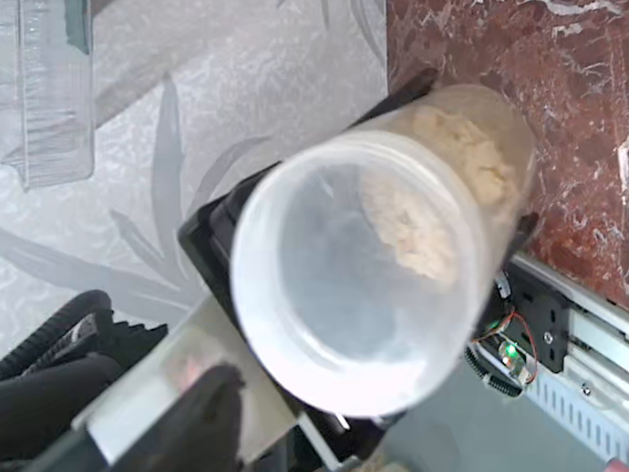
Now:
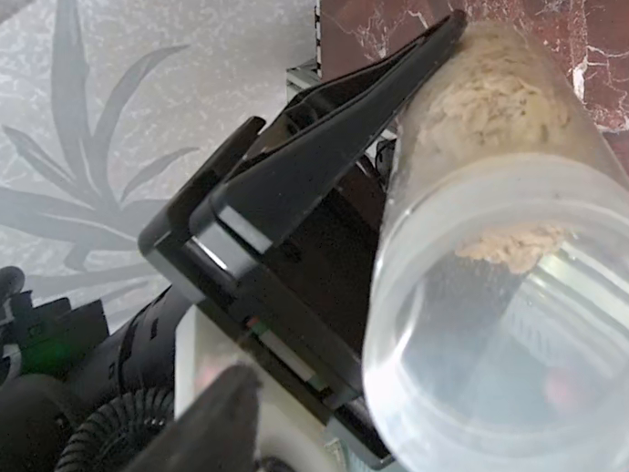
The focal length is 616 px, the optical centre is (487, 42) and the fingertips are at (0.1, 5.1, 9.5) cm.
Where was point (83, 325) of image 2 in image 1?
[149, 340]
